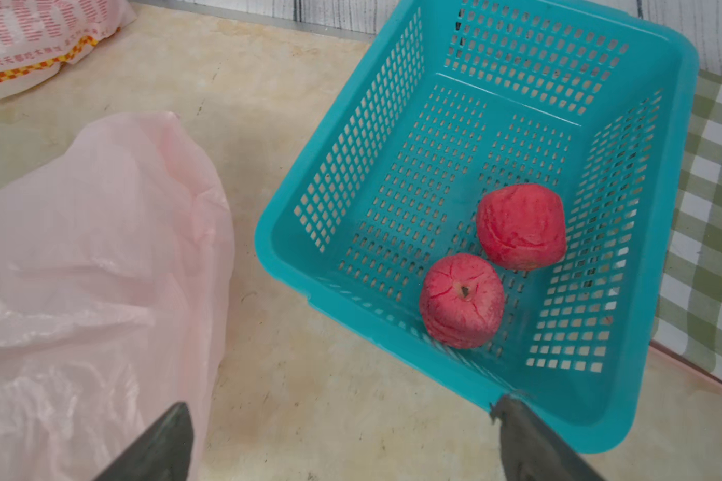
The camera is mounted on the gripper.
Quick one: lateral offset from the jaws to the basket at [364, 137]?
right: 12 mm

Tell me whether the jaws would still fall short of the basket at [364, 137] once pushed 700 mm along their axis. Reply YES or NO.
NO

